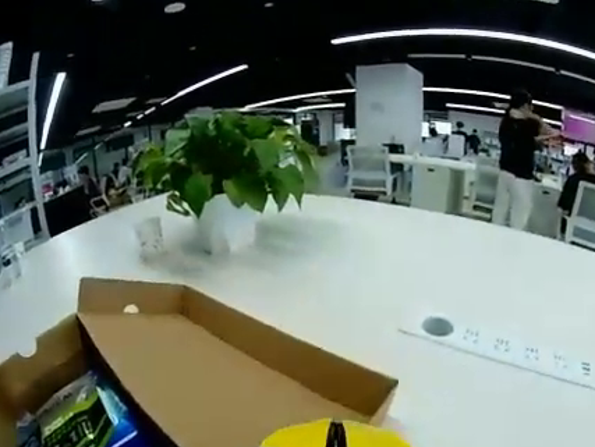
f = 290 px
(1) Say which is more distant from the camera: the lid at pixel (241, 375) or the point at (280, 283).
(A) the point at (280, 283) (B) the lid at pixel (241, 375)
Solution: (A) the point at (280, 283)
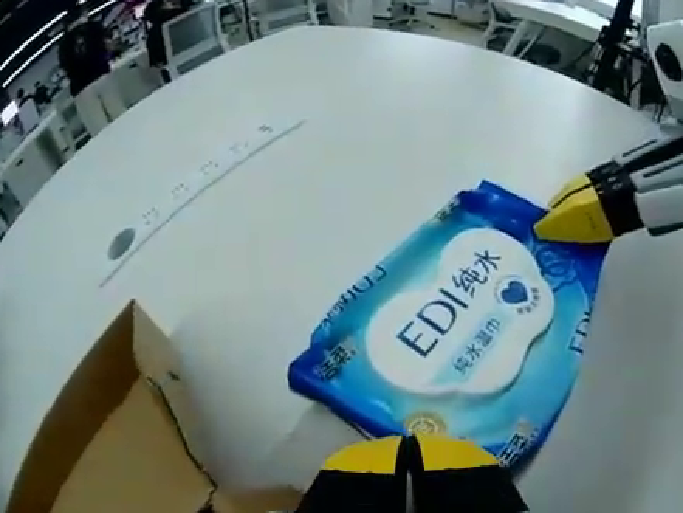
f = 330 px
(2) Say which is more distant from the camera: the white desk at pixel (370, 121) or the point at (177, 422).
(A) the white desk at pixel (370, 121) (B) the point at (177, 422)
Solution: (A) the white desk at pixel (370, 121)
